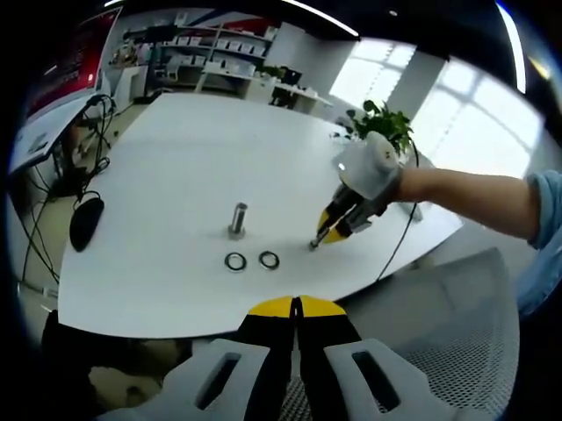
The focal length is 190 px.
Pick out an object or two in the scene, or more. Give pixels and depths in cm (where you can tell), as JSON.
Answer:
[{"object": "large threaded stud", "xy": [237, 219], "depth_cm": 28.7}, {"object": "potted plant", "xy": [386, 118], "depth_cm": 81.8}, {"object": "black mouse", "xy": [83, 221]}, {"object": "small bolt", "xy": [316, 239]}, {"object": "white table", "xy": [175, 157], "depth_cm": 39.4}]

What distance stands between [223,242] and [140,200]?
0.647ft

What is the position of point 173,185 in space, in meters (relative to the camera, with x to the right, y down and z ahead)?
(-0.251, -0.060, 0.333)

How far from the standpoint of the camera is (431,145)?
6.589 ft

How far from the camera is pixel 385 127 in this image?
839 millimetres

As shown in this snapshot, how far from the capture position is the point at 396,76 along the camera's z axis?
2.357 meters

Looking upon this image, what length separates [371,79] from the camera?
9.311ft

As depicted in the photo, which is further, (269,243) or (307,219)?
(307,219)

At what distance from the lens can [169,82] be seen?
2646 mm

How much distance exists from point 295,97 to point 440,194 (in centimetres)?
406.2

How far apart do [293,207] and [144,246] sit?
0.322 metres

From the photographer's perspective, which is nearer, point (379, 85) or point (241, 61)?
point (379, 85)

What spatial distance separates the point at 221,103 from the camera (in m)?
0.820

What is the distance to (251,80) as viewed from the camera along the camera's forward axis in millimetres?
2359

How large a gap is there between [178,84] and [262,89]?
2351 mm

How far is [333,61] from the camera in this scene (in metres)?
3.437

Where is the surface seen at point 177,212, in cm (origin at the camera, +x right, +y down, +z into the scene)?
(-20.9, -0.2, 29.6)

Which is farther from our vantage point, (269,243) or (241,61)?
(241,61)
